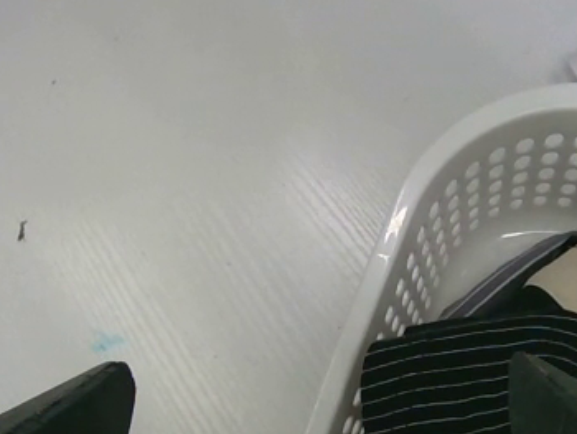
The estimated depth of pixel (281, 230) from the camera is 351 mm.
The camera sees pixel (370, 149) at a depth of 354 mm.
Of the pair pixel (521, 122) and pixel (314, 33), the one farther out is pixel (314, 33).
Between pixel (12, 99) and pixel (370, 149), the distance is 222 mm.
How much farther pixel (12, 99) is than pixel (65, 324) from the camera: 55 mm.
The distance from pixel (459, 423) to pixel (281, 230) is 174 mm.
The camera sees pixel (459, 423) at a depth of 198 mm.
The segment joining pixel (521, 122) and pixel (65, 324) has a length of 257 mm.
